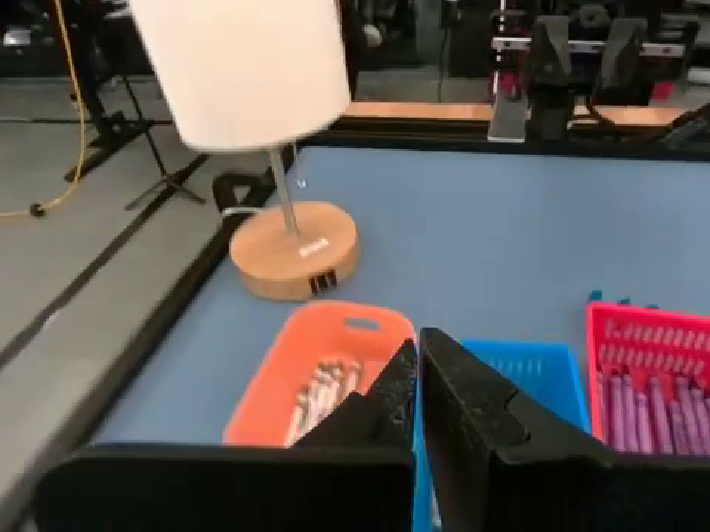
<question>Check: the spot at pixel x=88, y=170 nearer than 5 m to camera? Reply YES or NO.</question>
<answer>YES.</answer>
<question>Check: the spot at pixel x=604, y=358 nearer than 0.2 m to camera? Reply YES or NO.</question>
<answer>NO.</answer>
<question>Check: the spot at pixel x=389, y=337 nearer than 0.8 m to camera? Reply YES or NO.</question>
<answer>YES.</answer>
<question>Check: the spot at pixel x=101, y=330 nearer than 0.8 m to camera? Reply YES or NO.</question>
<answer>NO.</answer>
<question>Check: the spot at pixel x=27, y=164 nearer than 4 m to camera? Reply YES or NO.</question>
<answer>YES.</answer>
<question>Check: the spot at pixel x=2, y=151 nearer than 5 m to camera? Reply YES or NO.</question>
<answer>YES.</answer>
<question>Quick one: depth of the spot at pixel x=701, y=355 (m)? Digits only.</question>
<answer>0.36</answer>
